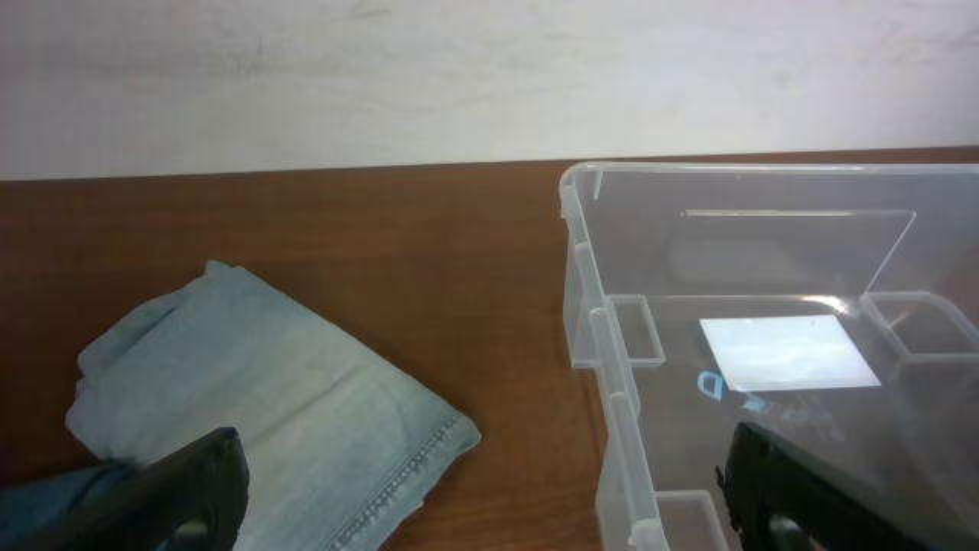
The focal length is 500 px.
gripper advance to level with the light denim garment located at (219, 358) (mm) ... 215
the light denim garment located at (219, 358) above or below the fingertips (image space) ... above
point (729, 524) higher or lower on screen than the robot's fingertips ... lower
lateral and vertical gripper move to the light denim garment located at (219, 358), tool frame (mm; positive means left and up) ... +191, -132
